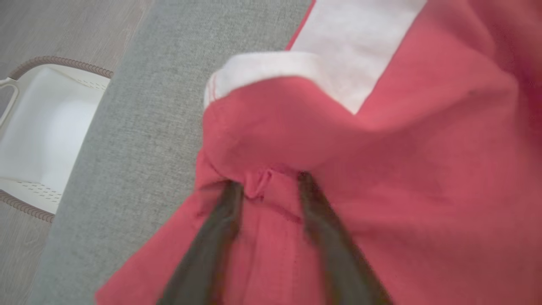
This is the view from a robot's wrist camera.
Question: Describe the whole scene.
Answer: A gripper with two dark fingers is at a crumpled red and white cloth lying on a grey fabric surface. To the left, a white container with a brown rim sits on a greyish wood-look floor.

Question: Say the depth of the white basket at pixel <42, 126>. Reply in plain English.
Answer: By my estimate, the white basket at pixel <42, 126> is 35.5 centimetres from the camera.

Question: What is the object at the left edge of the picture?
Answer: A white basket or bin with a brown rim

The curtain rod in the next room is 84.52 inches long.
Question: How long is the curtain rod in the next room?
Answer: 84.52 inches

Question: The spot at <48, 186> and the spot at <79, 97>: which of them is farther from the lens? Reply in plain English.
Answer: Comparing the spot at <79, 97> and the spot at <48, 186>, the more distant object is the spot at <79, 97>.

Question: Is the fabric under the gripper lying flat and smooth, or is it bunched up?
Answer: The fabric is bunched up and wrinkled.

